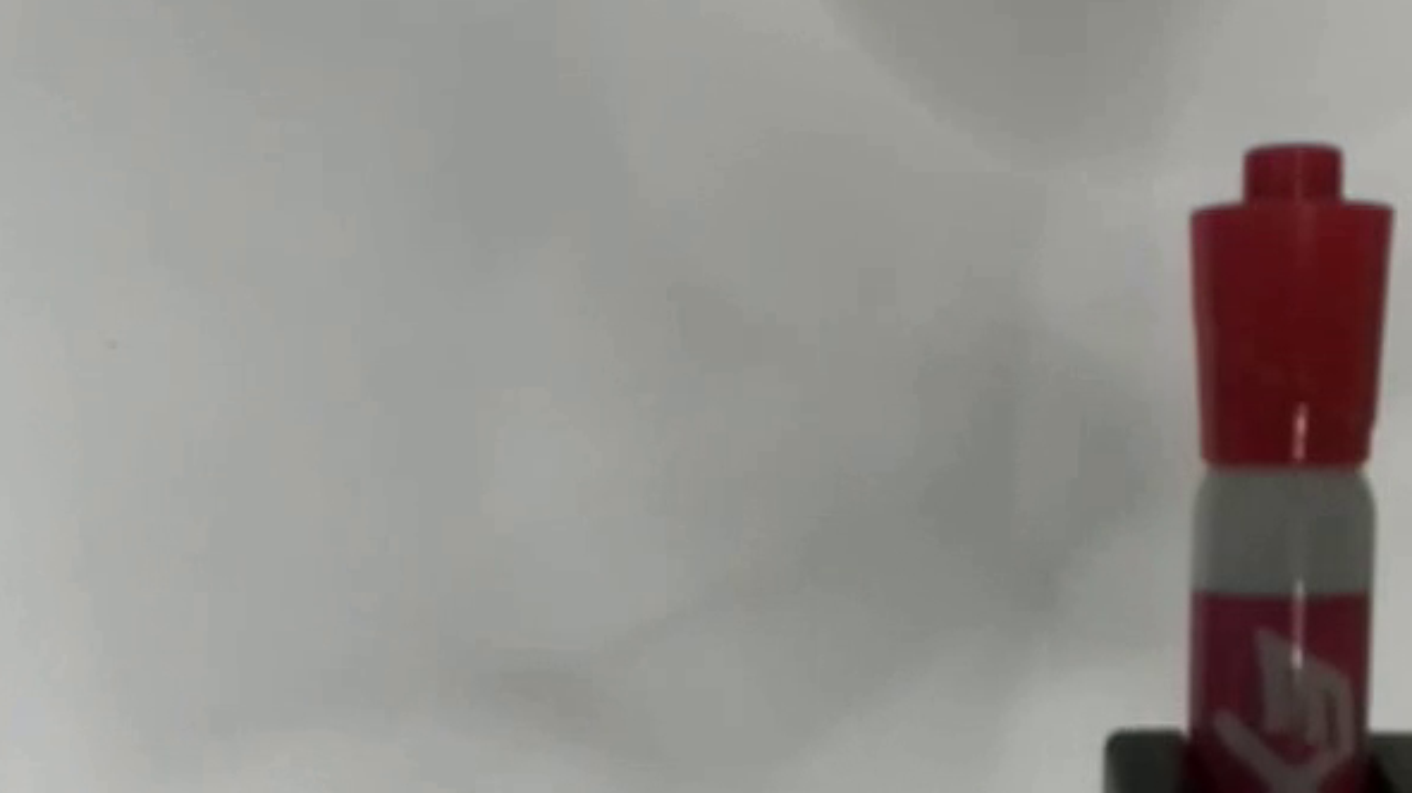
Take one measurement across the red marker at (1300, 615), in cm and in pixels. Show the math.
Real size ≈ 1.5 cm
Edges: (1192, 611), (1368, 619)
Size in pixels = √((1368 - 1192)² + (619 - 611)²) = 176 px
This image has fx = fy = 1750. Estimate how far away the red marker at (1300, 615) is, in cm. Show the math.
Depth = focal length × real size / size in pixels = 1750 × 1.5 / 176 = 14.9 cm
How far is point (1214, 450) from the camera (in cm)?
15.8
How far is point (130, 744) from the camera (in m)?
0.316
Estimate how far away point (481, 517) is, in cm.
30.8
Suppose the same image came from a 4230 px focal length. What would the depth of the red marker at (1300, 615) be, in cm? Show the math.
Depth = focal length × real size / size in pixels = 4230 × 1.5 / 176 = 36.1 cm
